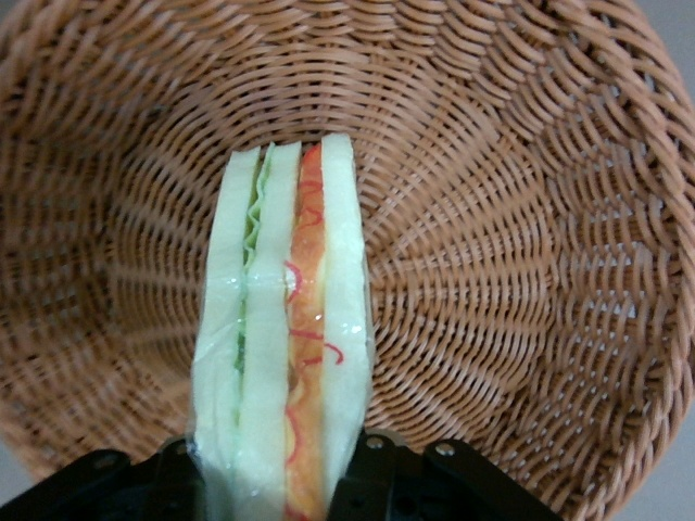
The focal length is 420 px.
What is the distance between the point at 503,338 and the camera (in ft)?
0.67

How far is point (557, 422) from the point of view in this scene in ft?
0.62

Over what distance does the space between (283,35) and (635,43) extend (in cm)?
12.8

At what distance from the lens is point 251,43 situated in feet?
0.57

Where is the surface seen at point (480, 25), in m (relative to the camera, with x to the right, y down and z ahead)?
(0.048, -0.088, 0.153)

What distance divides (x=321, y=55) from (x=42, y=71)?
0.338ft

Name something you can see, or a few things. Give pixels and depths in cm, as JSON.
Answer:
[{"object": "basket weave", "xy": [521, 217], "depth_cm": 18.8}, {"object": "sandwich", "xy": [285, 327], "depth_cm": 11.5}]

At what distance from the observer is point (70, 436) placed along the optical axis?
0.19 metres

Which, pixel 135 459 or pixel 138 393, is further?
pixel 138 393

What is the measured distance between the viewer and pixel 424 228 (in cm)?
19.0

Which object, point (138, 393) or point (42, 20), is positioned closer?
point (42, 20)

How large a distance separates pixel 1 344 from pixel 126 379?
0.181ft

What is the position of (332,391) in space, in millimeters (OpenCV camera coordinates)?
(-5, 33, 110)

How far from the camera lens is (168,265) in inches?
7.76

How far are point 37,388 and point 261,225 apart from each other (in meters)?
0.14

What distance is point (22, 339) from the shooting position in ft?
0.59

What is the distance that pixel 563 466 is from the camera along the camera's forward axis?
0.593ft

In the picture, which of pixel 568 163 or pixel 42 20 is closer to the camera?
pixel 42 20
